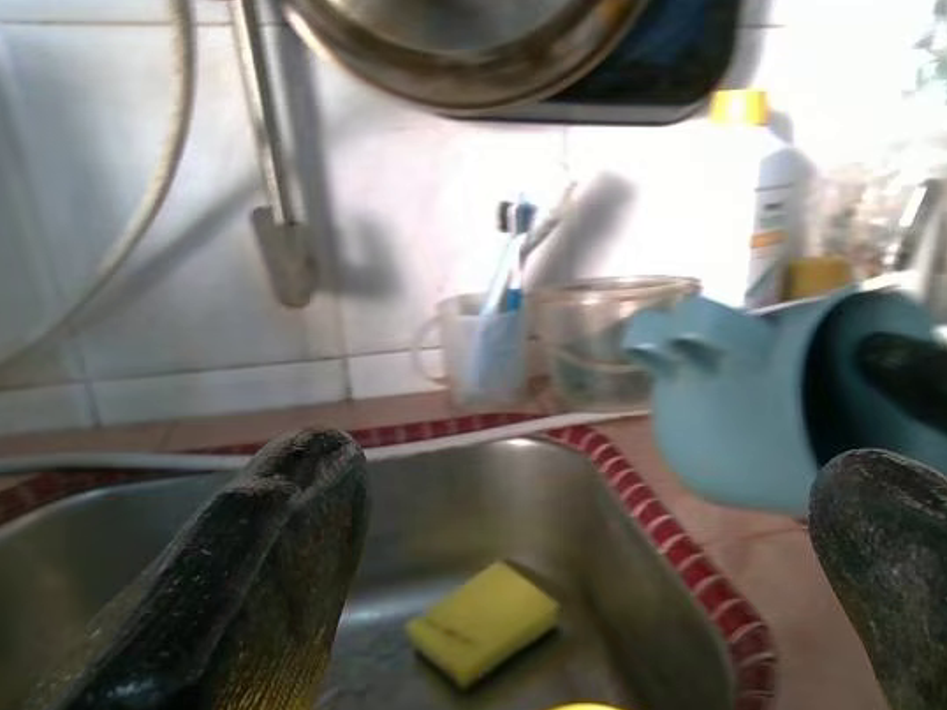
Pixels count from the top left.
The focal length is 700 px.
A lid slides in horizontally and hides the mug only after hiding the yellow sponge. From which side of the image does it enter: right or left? Left
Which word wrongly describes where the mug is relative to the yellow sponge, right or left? Left
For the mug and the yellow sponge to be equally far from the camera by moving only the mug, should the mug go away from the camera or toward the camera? Away from the camera
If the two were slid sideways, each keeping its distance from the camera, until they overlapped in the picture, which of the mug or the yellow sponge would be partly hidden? The yellow sponge
